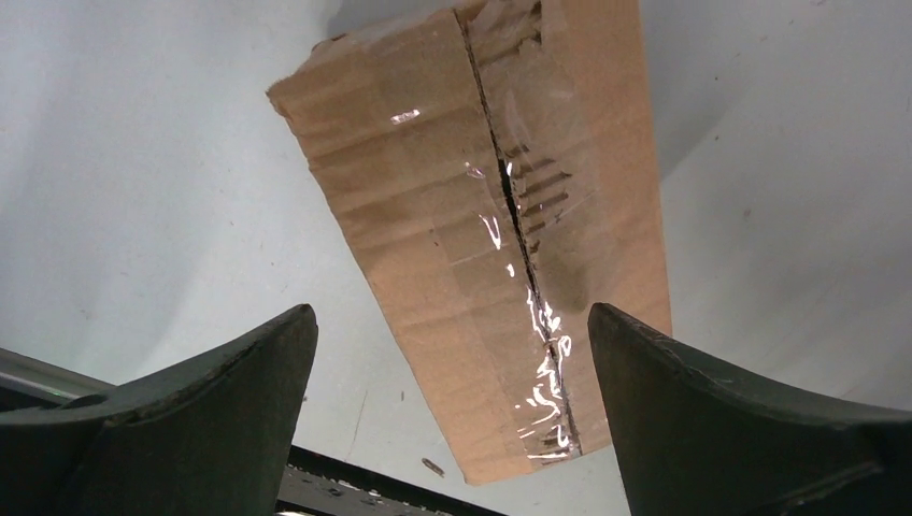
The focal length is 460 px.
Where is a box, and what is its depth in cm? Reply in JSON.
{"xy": [467, 113], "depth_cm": 12.0}
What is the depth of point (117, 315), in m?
0.270
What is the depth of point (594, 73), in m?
0.125
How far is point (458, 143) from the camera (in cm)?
12.4
